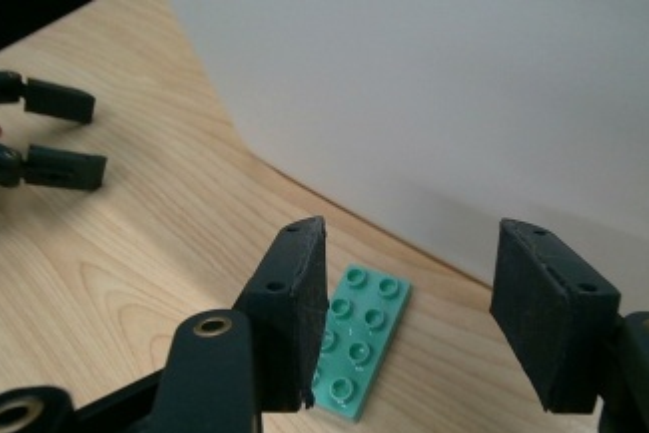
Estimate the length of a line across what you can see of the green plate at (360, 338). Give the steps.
Physical span ≈ 6.3 cm
Edge pixels: (324, 408), (381, 272)
Apparent span = √((381 − 324)² + (408 − 272)²) = 147 px
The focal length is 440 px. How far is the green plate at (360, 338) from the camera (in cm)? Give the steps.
Depth = focal length × physical span ÷ apparent span = 440 × 6.3 ÷ 147 = 18.9 cm
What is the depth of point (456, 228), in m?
0.173
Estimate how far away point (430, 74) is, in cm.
12.4
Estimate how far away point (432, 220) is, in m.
0.180
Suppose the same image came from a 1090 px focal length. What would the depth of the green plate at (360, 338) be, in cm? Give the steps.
Depth = focal length × physical span ÷ apparent span = 1090 × 6.3 ÷ 147 = 46.7 cm
